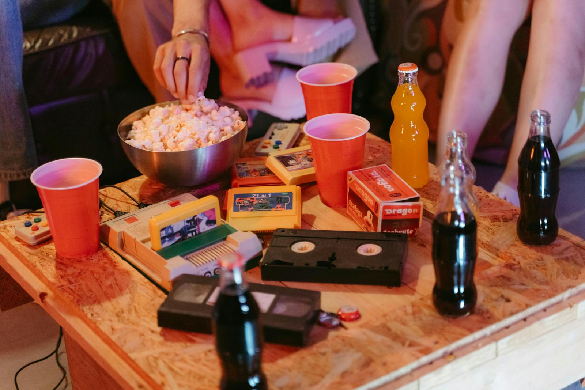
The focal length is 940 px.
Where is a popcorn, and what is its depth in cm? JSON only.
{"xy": [185, 126], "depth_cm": 145.5}
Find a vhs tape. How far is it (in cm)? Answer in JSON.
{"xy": [270, 299], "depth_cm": 115.6}
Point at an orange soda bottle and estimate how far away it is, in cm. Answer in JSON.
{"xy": [409, 129], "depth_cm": 141.5}
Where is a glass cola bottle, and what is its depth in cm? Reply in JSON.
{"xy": [455, 249], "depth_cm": 111.3}
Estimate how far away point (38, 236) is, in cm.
137.0
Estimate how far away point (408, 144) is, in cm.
142.1
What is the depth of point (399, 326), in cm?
114.6
